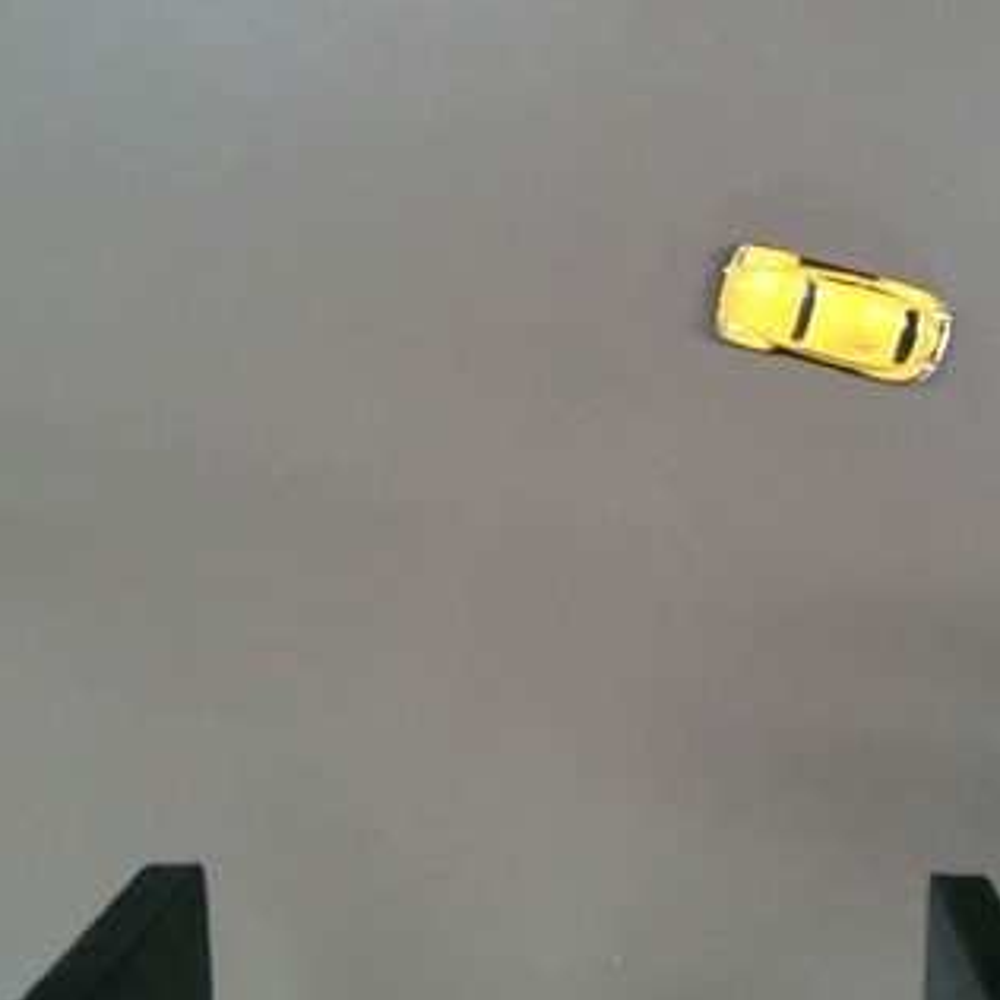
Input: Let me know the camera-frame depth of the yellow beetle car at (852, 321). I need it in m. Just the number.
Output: 0.564
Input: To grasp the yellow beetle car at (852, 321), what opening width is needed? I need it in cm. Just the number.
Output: 4.4
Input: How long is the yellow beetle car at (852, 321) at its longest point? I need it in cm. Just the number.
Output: 10.7
